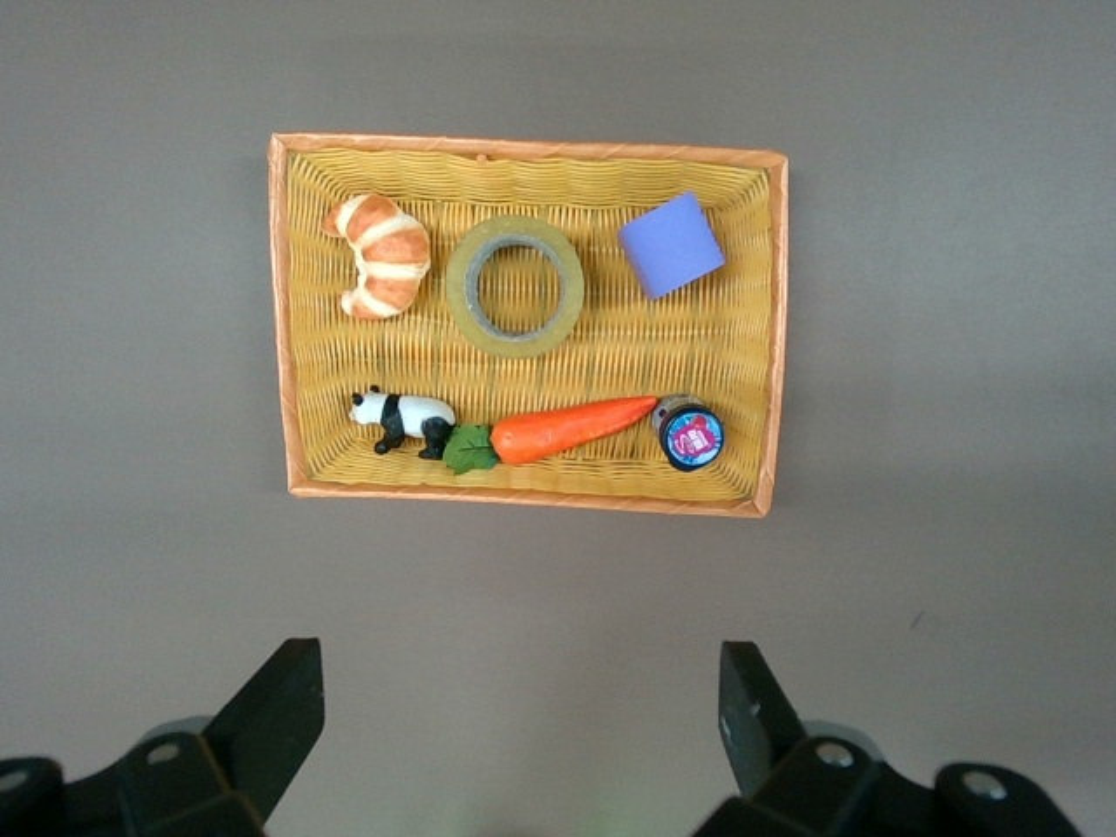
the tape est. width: 111 millimetres
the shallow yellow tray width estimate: 279 millimetres
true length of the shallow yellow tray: 399 millimetres
